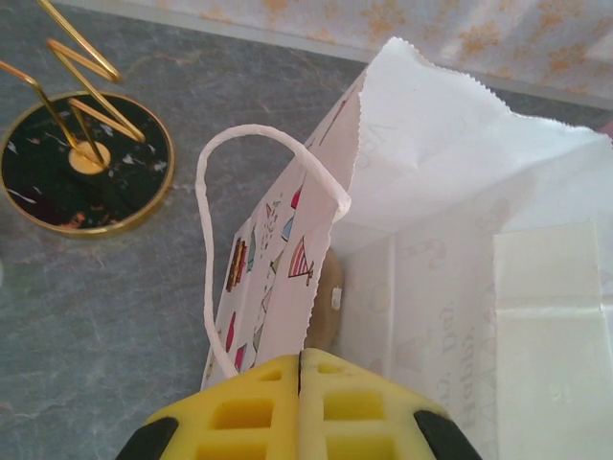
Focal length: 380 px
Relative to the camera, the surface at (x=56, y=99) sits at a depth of 377 mm.
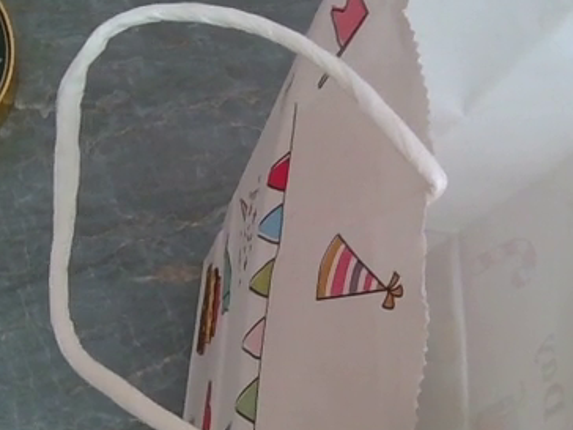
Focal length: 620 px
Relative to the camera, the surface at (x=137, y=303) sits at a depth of 359 mm.
